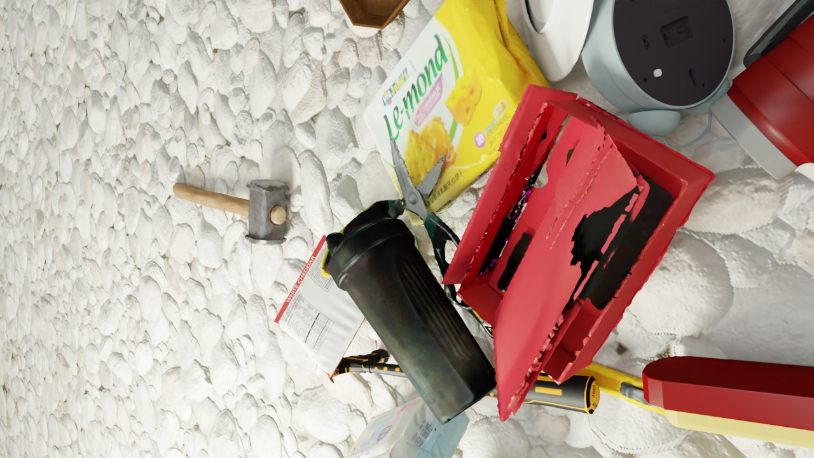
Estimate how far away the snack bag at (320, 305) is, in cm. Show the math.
Opposite edges: (323, 237), (330, 374)
Real span parallel to the image plane ≈ 16.6 cm
Span in the image = √((330 − 323)² + (374 − 237)²) = 137 px
Focal length ≈ 580 px
Depth = focal length × real span / span in the image = 580 × 16.6 / 137 = 70.3 cm
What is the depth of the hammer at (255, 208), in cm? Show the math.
Opposite edges: (172, 190), (288, 190)
Real span parallel to the image plane ≈ 19.0 cm
Span in the image = 288 − 172 = 116 px
Depth = focal length × real span / span in the image = 580 × 19.0 / 116 = 95.0 cm
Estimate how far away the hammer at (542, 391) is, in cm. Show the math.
Opposite edges: (342, 359), (599, 396)
Real span parallel to the image plane ≈ 28.6 cm
Span in the image = √((599 − 342)² + (396 − 359)²) = 260 px
Depth = focal length × real span / span in the image = 580 × 28.6 / 260 = 63.8 cm
